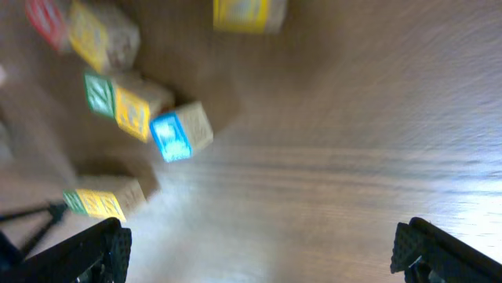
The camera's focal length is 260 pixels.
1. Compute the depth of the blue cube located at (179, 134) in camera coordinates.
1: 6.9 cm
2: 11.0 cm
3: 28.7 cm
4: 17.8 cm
4: 17.8 cm
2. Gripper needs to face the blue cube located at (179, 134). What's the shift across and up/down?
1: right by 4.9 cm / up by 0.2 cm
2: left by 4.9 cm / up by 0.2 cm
2: left by 4.9 cm / up by 0.2 cm
